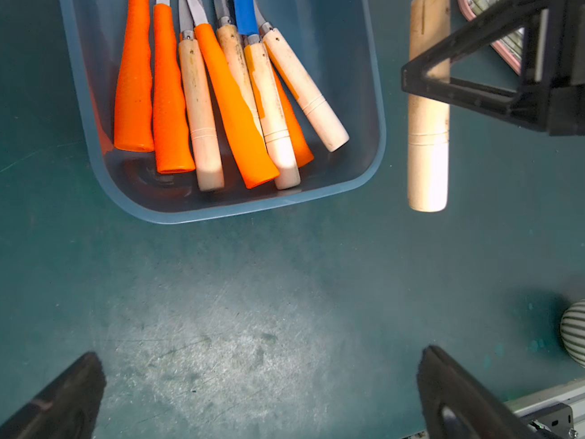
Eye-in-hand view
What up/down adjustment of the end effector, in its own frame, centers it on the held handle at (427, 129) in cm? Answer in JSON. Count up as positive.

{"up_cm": 4.2}

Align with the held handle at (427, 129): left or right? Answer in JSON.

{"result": "right"}

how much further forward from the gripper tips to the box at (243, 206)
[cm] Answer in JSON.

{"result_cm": 14.2}

